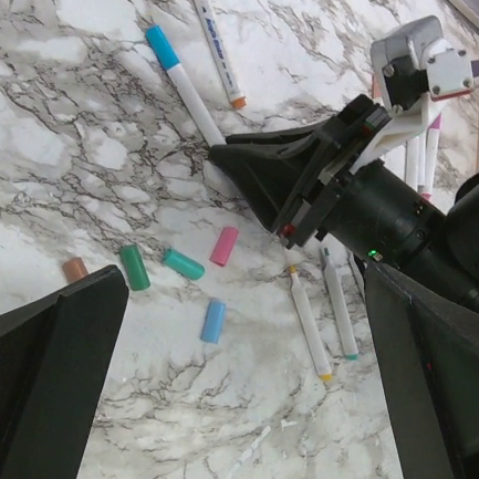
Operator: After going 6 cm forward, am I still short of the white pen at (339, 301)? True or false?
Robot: True.
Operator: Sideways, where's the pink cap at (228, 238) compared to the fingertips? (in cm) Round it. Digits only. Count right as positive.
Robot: -2
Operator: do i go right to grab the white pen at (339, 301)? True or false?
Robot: True.
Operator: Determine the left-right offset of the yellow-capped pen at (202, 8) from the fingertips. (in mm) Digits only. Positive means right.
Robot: -39
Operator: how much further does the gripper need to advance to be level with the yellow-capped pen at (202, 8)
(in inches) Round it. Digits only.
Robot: 10
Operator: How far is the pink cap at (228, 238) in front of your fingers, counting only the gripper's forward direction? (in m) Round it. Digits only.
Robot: 0.13
